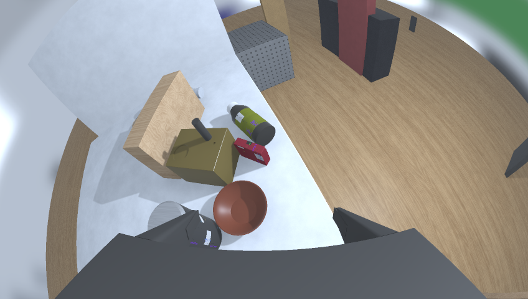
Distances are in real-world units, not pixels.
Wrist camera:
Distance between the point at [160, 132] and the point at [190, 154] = 3.2 inches
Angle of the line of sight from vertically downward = 34 deg
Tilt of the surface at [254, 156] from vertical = 0 deg
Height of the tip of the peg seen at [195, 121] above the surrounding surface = 1.9 inches
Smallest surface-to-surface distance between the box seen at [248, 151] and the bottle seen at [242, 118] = 0.3 inches
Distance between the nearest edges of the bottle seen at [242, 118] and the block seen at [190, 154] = 1.0 inches
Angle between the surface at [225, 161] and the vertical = 0 deg
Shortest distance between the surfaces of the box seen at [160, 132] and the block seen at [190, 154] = 0.6 inches
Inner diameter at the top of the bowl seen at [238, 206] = 3.6 inches
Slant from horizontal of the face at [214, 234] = 90 deg
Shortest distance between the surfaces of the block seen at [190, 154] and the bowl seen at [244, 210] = 0.2 inches
